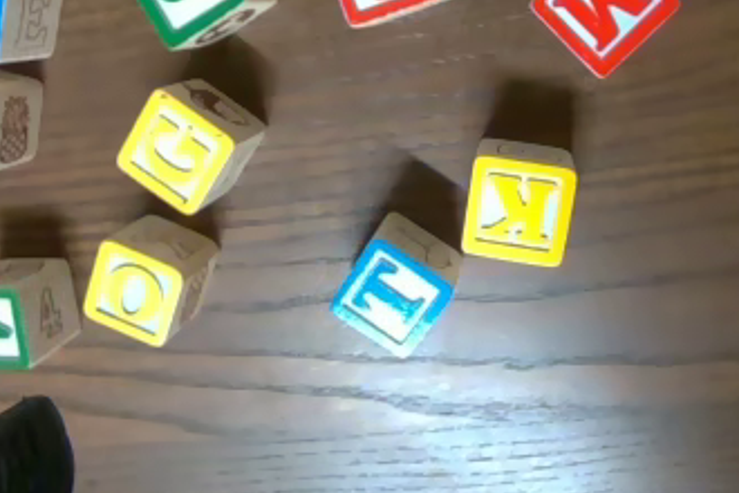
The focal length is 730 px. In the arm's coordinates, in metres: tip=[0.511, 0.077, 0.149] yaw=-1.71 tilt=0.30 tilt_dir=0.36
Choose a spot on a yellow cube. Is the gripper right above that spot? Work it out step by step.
Yellow cube: pixel (195, 135)
Spot straight below the gripper: (477, 221)
Offset right in the image ~ -0.086 m
Offset up in the image ~ 0.023 m
Image right, in the arm's axes = (cos(yaw), sin(yaw)) = (cos(-1.71), sin(-1.71)) = (-0.139, -0.990)
Image up, in the arm's axes = (-sin(yaw), cos(yaw)) = (0.990, -0.139)
Move = offset right * image right + offset up * image up = -0.086 * (-0.139, -0.990) + 0.023 * (0.990, -0.139) = (0.035, 0.082) m
Target = tip + move = (0.511, 0.077) + (0.035, 0.082) = (0.546, 0.159) m
Length of the move = sqrt(0.035**2 + 0.082**2) = 0.089 m
Lined up (within 0.02 m)? 0.089 >= 0.02, so no
